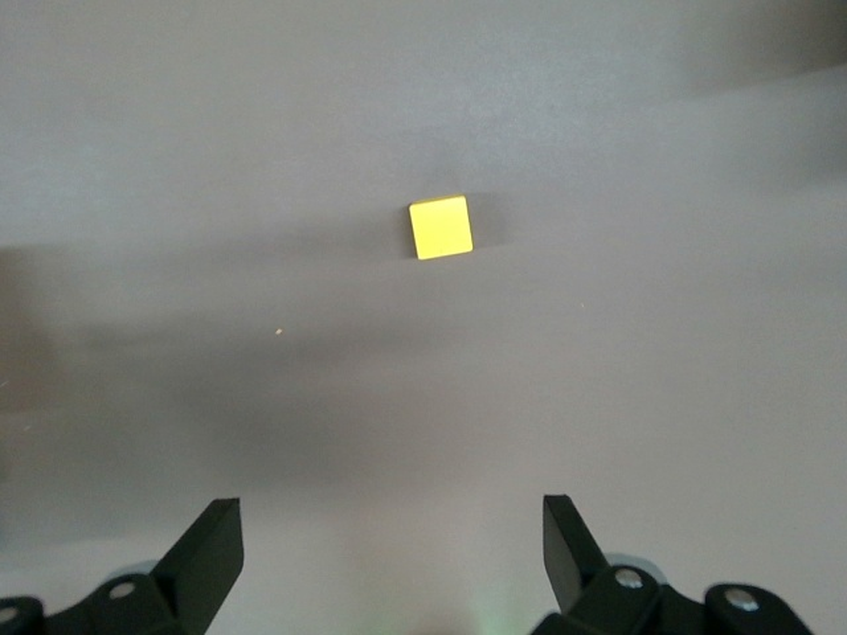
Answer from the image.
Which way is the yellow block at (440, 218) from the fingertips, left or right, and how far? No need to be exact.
25 mm right
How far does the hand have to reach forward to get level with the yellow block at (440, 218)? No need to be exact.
308 mm
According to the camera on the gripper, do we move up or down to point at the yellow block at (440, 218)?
Up
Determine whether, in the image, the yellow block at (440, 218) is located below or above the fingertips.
Above
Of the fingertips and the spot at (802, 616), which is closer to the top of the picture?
The fingertips
